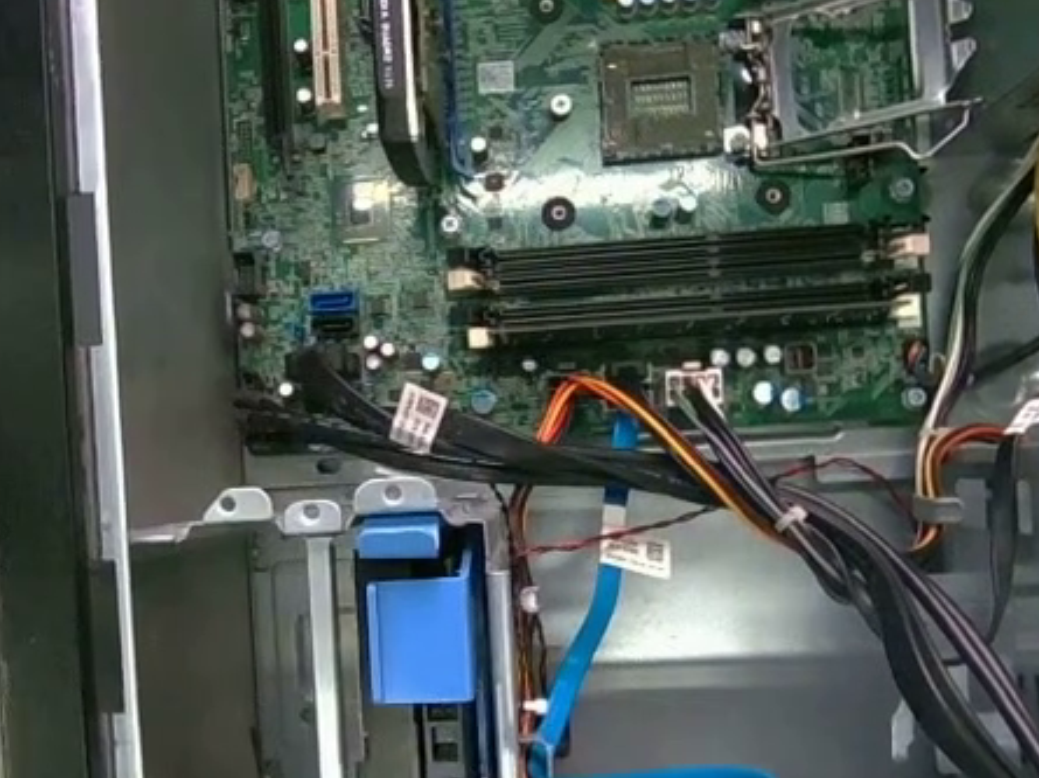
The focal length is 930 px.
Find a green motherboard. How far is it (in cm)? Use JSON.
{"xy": [591, 230], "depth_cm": 33.2}
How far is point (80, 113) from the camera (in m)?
0.193
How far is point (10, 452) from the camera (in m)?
0.188
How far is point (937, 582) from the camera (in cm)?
28.4
